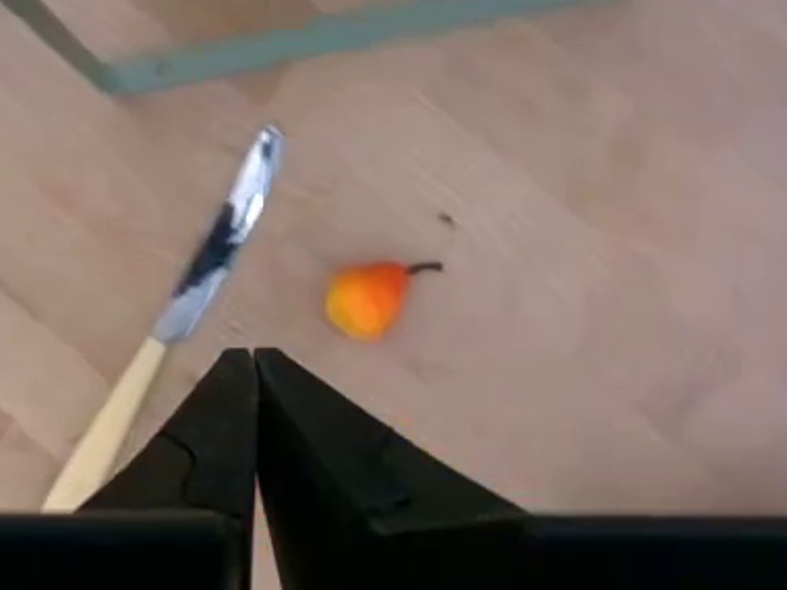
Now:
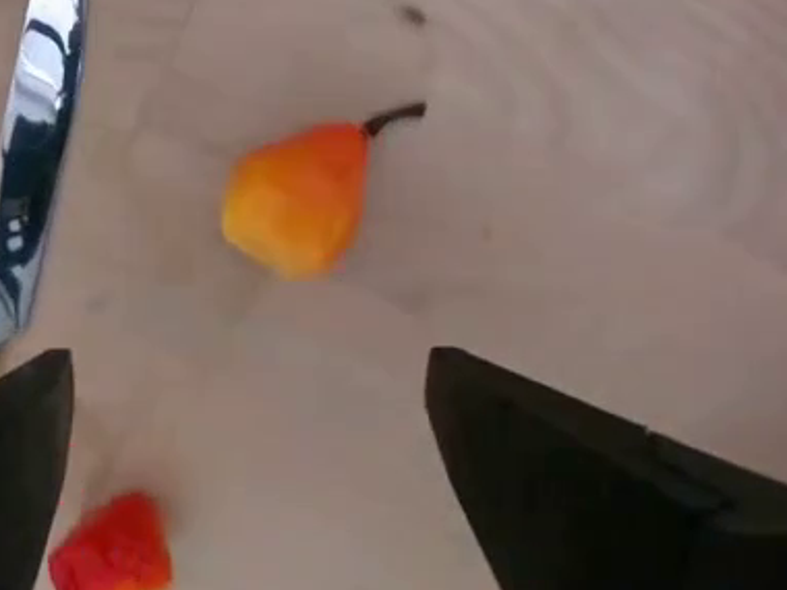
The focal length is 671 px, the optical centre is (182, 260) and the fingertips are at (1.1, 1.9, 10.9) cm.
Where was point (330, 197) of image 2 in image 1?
[388, 302]
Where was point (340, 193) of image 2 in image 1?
[393, 301]
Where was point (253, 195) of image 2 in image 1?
[349, 291]
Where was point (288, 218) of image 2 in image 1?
[364, 307]
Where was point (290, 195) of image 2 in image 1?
[369, 296]
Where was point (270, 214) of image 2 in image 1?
[355, 303]
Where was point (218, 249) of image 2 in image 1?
[315, 315]
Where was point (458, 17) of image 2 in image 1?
[469, 226]
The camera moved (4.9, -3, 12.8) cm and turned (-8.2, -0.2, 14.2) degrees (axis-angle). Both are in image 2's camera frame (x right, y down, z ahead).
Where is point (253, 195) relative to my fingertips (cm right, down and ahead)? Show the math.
Same point in image 1: (349, 291)
Lens distortion: small
Corrected for the turn = (349, 291) rotated by (8.2, 0.2, -14.2) degrees = (343, 153)
Shift in x = 343 − 253 = 90 px
Pixels from centre = 343 − 182 = 161 px
Depth = (focal length × move right − pixels from centre × move ahead) / shift = (671 × 4.9 − 161 × 12.8) / 90 = (3287.9 − 2060.8) / 90 = 1227.1 / 90 = 13.6 cm
Right of the camera = (x − centre x) × depth / focal length = (253 − 182) × 13.6 / 671 = 1.4 cm
Down from the camera = (y − centre y) × depth / focal length = (195 − 260) × 13.6 / 671 = -1.3 cm
Offset = (right, down, depth) − fingertips = (1.4, -1.3, 13.6) − (1.1, 1.9, 10.9) = (0.3, -3.2, 2.7) cm
Between the fingers? no
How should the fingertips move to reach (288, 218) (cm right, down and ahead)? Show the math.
Same point in image 1: (364, 307)
Lens distortion: small
Corrected for the turn = (364, 307) rotated by (8.2, 0.2, -14.2) degrees = (362, 165)
Shift in x = 362 − 288 = 74 px
Pixels from centre = 362 − 182 = 180 px
Depth = (focal length × move right − pixels from centre × move ahead) / shift = (671 × 4.9 − 180 × 12.8) / 74 = (3287.9 − 2304) / 74 = 983.9 / 74 = 13.3 cm
Right of the camera = (x − centre x) × depth / focal length = (288 − 182) × 13.3 / 671 = 2.1 cm
Down from the camera = (y − centre y) × depth / focal length = (218 − 260) × 13.3 / 671 = -0.8 cm
Offset = (right, down, depth) − fingertips = (2.1, -0.8, 13.3) − (1.1, 1.9, 10.9) = (1.0, -2.7, 2.4) cm
Between the fingers? no
